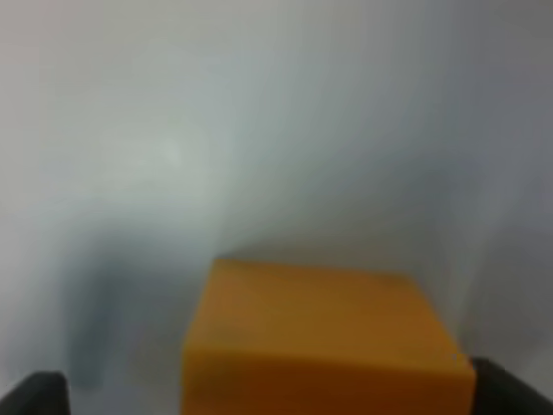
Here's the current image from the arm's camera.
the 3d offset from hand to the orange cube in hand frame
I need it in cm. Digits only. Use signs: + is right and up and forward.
(0.9, 2.4, -2.5)
